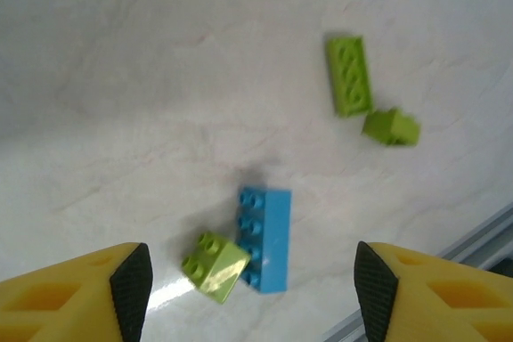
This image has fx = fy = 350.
(1) Would cropping away the left half of this picture keep the longer green brick at pixel x=348, y=75 in view?
Solution: yes
(2) Which is safer from a crop that removes the top part of the photo, the longer green brick at pixel x=348, y=75 or the blue brick at pixel x=269, y=240?
Solution: the blue brick
(3) If the photo is flipped horizontally, on which side of the longer green brick at pixel x=348, y=75 would the small lime brick at pixel x=214, y=265 appear: left or right?
Solution: right
